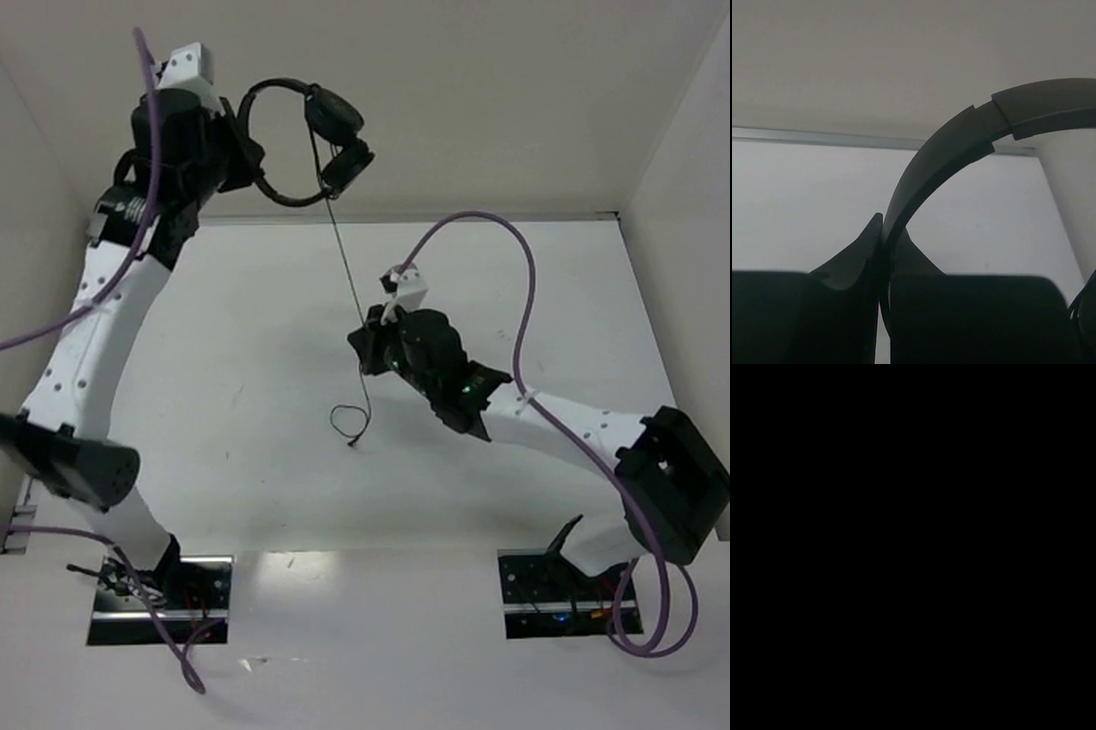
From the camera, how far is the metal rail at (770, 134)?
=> 57.7 centimeters
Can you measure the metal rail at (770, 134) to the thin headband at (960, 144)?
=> 58.3 centimeters
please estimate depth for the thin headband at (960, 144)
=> 8.2 centimeters
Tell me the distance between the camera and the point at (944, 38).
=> 44.4 centimeters
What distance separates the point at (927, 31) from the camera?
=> 42.5 centimeters
